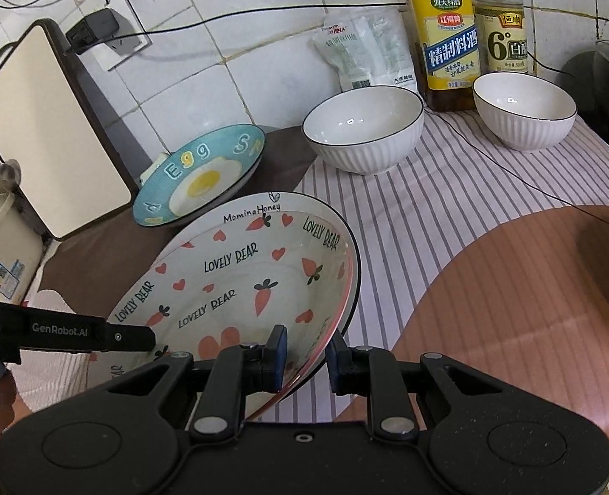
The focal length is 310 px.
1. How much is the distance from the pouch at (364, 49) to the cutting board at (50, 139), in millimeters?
around 495 mm
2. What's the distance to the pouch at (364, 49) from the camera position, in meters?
around 0.328 m
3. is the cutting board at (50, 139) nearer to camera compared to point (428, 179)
no
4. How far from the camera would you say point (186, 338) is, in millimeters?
around 202 mm
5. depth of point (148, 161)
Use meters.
around 0.482 m
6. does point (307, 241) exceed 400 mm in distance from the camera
no
